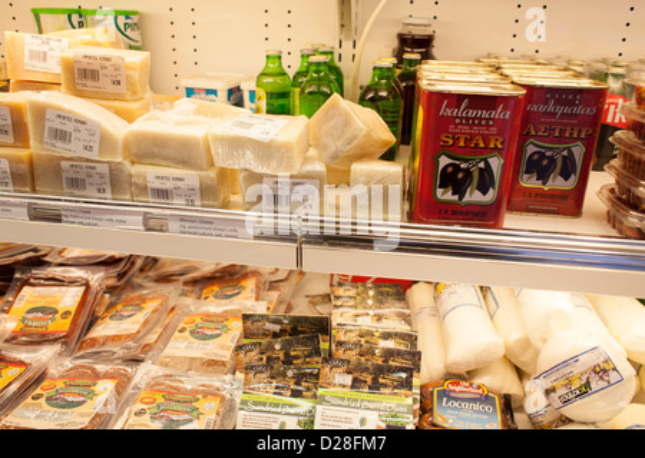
point-to-point distance the dark glass bottle at pixel column 384, row 102–the tin lid at pixel column 473, row 88 (centimetres) = 26
larger physical object the olive tin at pixel column 463, row 152 or the tin lid at pixel column 473, row 88 = olive tin
width (the dark glass bottle at pixel column 384, row 102) (centimetres) = 7
the tin lid at pixel column 473, row 88/the dark glass bottle at pixel column 384, row 102 farther from lens = dark glass bottle
the packaged sliced cheese at pixel column 75, row 128 depth estimate (centimetres) = 109
the olive tin at pixel column 463, row 152 width estimate (centimetres) = 14
the packaged sliced cheese at pixel column 75, row 128 longest dimension (centimetres) = 16
physical length of the dark glass bottle at pixel column 384, row 102 (centimetres) = 17
